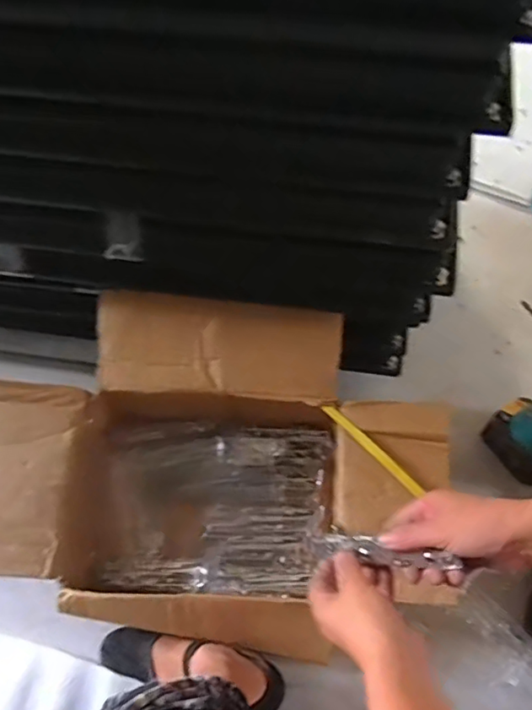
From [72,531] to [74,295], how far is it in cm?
35.1

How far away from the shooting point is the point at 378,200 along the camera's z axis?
23.72 inches

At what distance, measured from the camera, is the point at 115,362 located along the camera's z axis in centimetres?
82.6

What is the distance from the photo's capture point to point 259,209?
0.624m

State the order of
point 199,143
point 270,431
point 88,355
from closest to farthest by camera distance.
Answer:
point 199,143, point 270,431, point 88,355

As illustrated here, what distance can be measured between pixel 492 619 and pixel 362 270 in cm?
50.7

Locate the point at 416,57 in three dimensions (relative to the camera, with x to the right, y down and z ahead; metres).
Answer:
(0.121, -0.234, 0.501)

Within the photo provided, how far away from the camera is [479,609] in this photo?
74.7cm

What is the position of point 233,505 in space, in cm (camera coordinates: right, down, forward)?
(-5.0, 23.0, 83.5)

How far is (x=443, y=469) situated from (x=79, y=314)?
0.593 meters

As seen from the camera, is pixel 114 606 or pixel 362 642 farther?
pixel 114 606

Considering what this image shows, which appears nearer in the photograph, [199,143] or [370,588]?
[370,588]

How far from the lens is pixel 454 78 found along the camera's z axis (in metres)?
0.510

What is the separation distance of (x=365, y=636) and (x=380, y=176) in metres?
0.424

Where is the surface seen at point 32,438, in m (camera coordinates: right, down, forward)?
(-0.317, 0.116, 0.757)

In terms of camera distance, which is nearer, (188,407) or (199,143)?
(199,143)

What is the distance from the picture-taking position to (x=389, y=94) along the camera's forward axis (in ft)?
1.739

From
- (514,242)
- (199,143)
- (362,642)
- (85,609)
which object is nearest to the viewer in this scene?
(362,642)

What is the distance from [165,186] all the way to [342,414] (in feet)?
1.212

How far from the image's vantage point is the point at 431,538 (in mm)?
449

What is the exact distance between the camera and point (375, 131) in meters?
0.555

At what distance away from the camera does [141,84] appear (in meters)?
0.542

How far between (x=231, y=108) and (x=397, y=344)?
45.0cm
